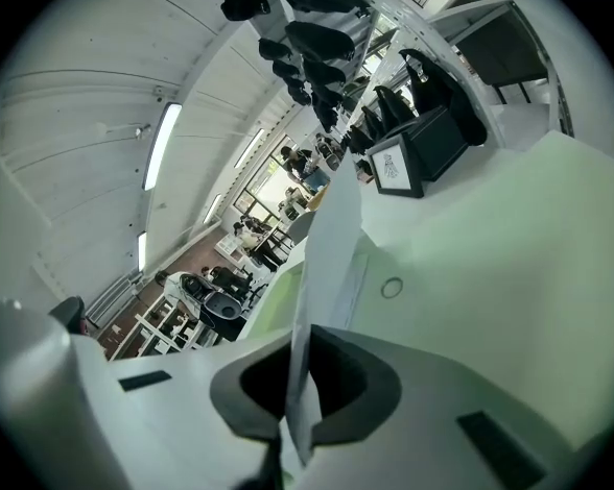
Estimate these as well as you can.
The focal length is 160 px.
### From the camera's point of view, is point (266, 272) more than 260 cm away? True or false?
true

